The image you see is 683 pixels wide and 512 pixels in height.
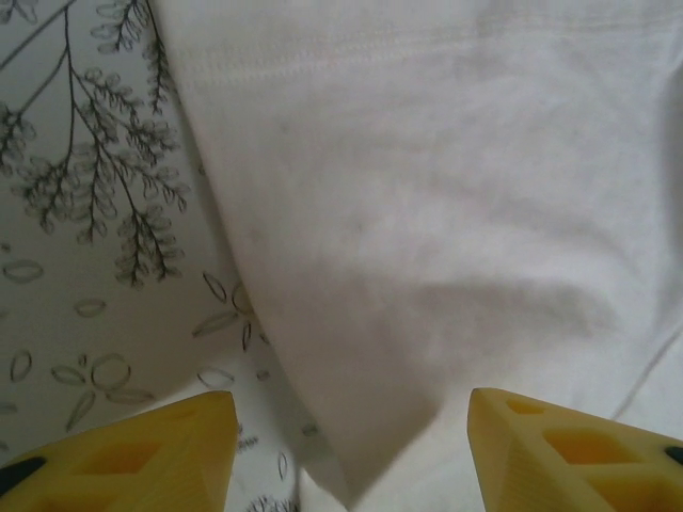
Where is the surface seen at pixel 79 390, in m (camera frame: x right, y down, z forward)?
(-0.061, 0.031, 0.095)

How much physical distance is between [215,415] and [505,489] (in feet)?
0.18

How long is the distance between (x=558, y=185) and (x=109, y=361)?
0.15 meters

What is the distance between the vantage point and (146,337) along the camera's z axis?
0.328 ft

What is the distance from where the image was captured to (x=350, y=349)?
0.395 ft

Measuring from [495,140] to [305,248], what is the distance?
0.241 feet

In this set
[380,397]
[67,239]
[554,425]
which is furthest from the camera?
[380,397]

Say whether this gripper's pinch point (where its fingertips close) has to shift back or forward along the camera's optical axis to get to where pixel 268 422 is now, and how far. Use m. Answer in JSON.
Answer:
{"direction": "forward", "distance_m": 0.019}

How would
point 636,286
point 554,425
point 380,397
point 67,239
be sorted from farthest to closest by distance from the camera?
point 636,286
point 380,397
point 67,239
point 554,425

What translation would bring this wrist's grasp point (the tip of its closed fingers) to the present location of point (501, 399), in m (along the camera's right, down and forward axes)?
(0.029, -0.006, -0.011)

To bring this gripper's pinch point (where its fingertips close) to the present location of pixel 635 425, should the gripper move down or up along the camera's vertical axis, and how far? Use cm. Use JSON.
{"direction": "down", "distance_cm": 3.5}

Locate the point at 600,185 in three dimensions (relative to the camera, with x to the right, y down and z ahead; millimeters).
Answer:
(96, -27, 155)

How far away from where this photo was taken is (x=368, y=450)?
0.393 ft

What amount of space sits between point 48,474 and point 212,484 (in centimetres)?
2.9

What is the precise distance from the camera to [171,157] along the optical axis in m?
0.10

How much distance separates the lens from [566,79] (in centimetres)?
14.6

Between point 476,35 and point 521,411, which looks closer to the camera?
point 521,411

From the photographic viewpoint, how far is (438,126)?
0.13 meters

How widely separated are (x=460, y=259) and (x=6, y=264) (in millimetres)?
119

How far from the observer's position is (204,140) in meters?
0.10

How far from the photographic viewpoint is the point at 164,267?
10.1 centimetres

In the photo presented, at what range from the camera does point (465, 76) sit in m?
0.13

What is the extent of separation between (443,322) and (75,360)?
100mm

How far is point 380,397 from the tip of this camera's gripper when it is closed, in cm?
3.2

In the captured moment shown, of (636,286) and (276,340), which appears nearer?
(276,340)

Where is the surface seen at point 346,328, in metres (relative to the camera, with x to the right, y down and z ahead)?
(0.000, 0.020, 0.119)
